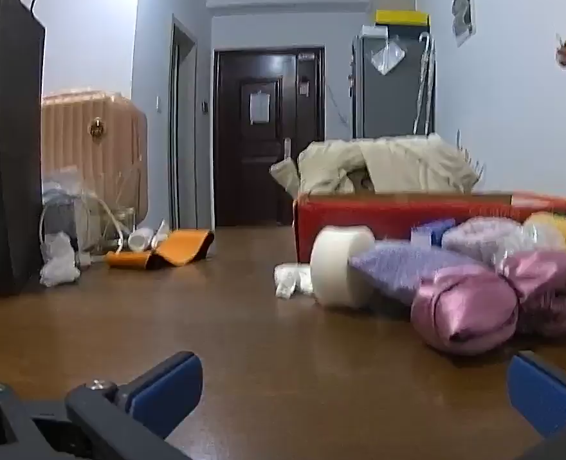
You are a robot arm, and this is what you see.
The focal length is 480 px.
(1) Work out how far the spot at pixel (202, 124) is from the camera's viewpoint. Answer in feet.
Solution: ~15.7 feet
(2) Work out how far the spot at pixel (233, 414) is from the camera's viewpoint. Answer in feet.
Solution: ~0.7 feet
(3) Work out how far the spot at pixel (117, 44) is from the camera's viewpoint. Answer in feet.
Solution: ~9.3 feet
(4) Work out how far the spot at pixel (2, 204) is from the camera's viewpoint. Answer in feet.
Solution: ~1.3 feet
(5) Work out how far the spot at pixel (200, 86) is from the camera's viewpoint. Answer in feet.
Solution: ~15.3 feet
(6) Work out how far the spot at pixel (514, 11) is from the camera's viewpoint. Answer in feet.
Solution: ~5.5 feet
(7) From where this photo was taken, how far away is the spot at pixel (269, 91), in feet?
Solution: ~16.4 feet
